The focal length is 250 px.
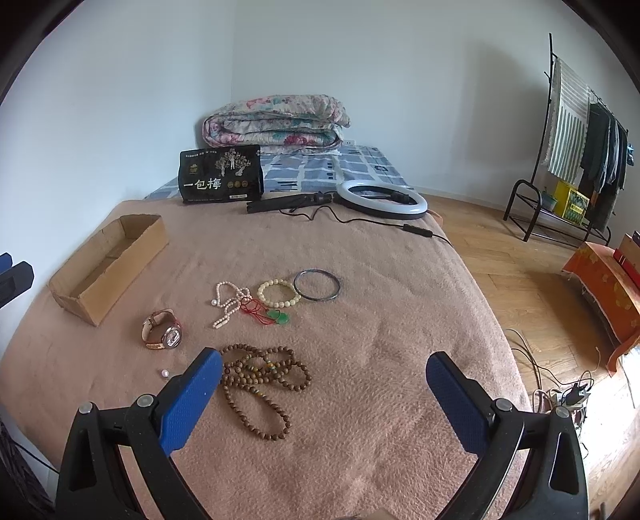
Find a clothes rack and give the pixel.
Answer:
(535, 202)

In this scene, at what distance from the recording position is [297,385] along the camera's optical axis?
9.54 inches

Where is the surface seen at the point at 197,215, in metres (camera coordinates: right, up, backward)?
(-0.316, 0.159, -0.553)

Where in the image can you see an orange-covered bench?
(604, 288)

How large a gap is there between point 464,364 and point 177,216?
0.690 meters

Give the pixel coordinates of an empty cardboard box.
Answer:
(108,264)

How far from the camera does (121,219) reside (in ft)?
1.414

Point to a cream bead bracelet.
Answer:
(279, 294)

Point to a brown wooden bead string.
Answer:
[260,384]

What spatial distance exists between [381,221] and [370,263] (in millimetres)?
180

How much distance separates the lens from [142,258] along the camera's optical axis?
0.373m

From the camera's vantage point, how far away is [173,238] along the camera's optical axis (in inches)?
18.51

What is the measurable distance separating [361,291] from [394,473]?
25.5 cm

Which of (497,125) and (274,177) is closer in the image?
(274,177)

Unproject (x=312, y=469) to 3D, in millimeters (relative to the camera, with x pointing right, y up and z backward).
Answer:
(-8, -177, -177)

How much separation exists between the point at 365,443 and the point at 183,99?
54.47 inches

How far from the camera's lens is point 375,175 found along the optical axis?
92.8 cm

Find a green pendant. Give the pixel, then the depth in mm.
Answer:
[278, 316], 318 mm

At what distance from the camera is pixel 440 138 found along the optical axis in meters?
1.421

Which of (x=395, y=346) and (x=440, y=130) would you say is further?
(x=440, y=130)

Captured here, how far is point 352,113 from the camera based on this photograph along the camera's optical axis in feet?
4.516

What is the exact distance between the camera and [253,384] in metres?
0.241
